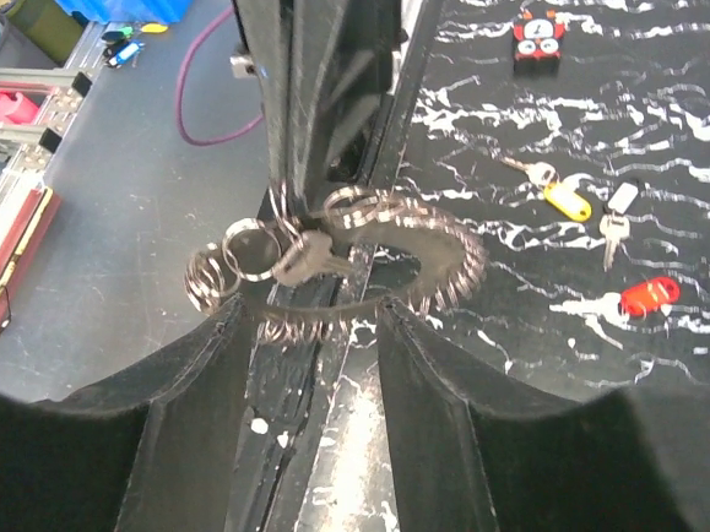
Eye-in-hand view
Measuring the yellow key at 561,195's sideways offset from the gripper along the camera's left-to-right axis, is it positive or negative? Positive.
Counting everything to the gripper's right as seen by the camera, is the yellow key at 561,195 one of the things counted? Yes.
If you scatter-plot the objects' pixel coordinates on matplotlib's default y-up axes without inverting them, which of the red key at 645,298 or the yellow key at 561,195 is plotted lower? The yellow key.
